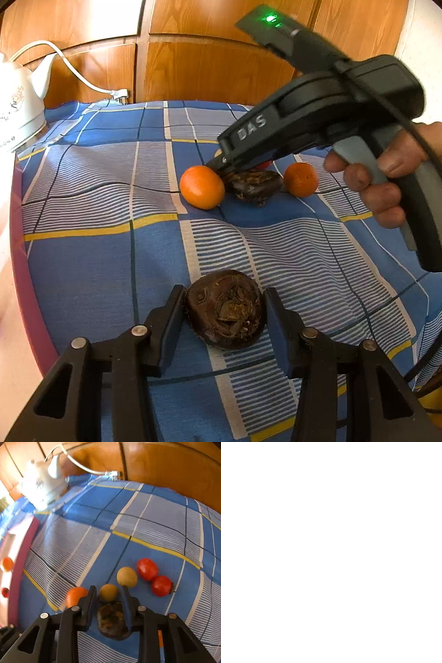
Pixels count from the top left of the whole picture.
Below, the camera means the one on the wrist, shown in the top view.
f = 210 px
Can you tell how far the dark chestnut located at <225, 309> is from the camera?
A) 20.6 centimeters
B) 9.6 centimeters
B

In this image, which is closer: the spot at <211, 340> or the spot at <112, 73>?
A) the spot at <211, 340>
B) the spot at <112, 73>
A

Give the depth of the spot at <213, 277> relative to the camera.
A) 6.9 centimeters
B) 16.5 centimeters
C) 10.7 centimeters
C

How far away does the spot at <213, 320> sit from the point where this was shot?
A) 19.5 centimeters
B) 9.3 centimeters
B

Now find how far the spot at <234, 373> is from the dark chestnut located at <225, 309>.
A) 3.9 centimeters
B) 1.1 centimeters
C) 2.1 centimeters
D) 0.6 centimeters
A

